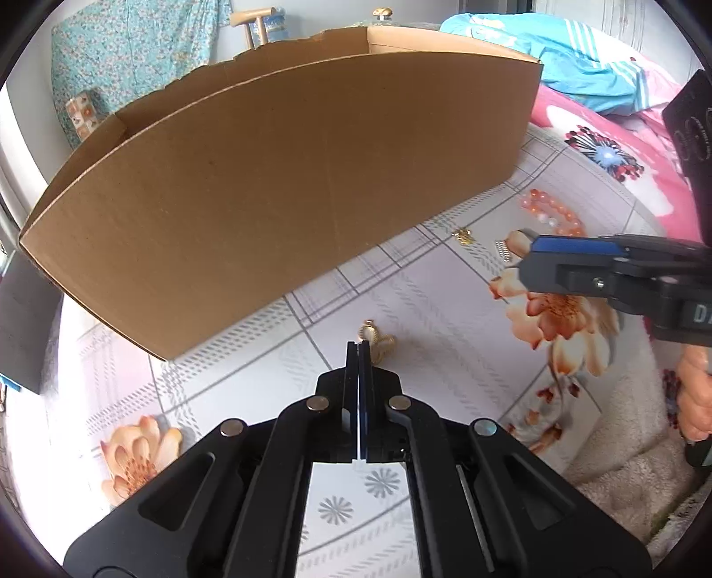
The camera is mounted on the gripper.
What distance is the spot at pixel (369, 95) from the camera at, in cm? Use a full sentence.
Seen from the camera, the spot at pixel (369, 95) lies at a depth of 8.3 centimeters.
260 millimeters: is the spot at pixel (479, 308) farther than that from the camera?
No.
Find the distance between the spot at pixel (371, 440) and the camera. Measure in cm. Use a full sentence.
From where the picture was taken, the spot at pixel (371, 440) is about 7.1 centimeters away.
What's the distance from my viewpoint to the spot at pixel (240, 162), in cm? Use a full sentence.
In this image, the depth of the spot at pixel (240, 162) is roughly 7.8 centimeters.
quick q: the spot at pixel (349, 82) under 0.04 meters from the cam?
No.
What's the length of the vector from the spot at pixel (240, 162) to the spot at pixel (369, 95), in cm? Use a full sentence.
The spot at pixel (369, 95) lies at a distance from the spot at pixel (240, 162) of about 5.2 centimeters.
